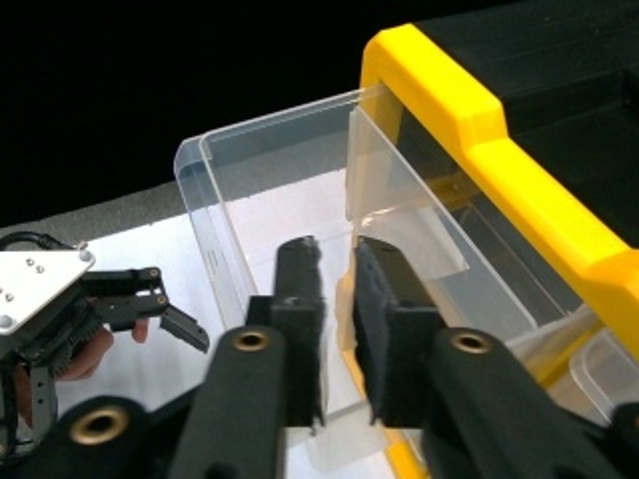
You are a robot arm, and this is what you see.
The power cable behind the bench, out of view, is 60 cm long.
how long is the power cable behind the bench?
The power cable is 60 cm long.
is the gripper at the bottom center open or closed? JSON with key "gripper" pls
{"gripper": "open"}
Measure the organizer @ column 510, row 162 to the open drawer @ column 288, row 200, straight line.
about 10.4 cm
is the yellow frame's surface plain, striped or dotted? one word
Plain
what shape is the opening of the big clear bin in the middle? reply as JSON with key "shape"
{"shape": "rectangular"}
